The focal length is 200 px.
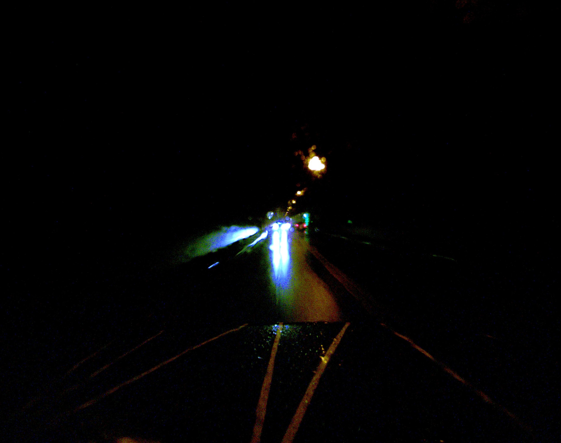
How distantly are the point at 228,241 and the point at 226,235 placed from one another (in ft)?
1.37

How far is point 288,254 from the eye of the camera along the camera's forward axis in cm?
1015

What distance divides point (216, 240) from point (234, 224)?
427cm

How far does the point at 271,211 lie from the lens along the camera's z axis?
53669 millimetres

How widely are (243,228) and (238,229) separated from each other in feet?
7.95

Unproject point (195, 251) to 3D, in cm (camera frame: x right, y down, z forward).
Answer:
(-349, 113, 802)

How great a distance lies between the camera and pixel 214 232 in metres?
10.5

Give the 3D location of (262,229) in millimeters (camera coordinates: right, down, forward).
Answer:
(-3354, 985, 34917)

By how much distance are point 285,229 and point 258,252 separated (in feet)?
83.9

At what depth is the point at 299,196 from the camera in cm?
2662

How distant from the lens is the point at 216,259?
830 cm

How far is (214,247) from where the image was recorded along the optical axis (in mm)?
10210

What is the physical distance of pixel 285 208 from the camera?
167ft

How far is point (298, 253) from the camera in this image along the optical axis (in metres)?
10.1

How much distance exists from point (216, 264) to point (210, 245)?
2340mm

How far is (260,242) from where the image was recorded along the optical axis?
1663 centimetres

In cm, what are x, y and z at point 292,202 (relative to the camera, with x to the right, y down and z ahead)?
(197, -383, 3610)
